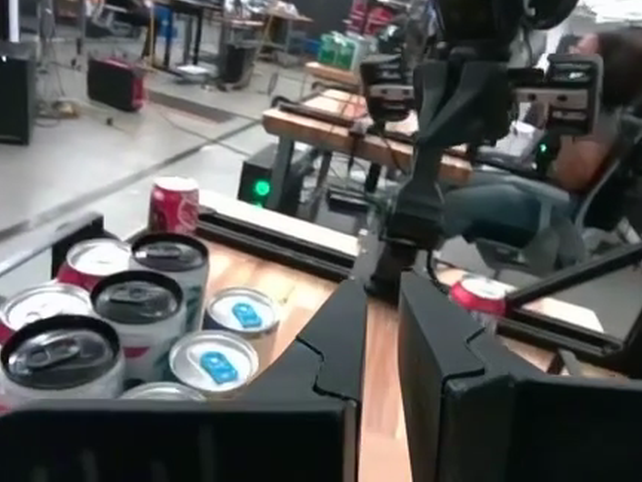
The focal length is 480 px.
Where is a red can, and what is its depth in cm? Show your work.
Position in the image: (174, 198)
Edge pixels: (150, 203), (198, 207)
Size in pixels = √((198 − 150)² + (207 − 203)²) = 48 px
Actual size ≈ 6.3 cm
Depth = focal length × actual size / size in pixels = 480 × 6.3 / 48 = 63.0 cm
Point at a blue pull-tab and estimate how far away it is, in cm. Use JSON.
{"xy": [214, 362], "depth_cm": 28.2}
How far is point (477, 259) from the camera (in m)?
2.19
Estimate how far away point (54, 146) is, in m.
3.36
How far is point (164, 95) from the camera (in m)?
5.16
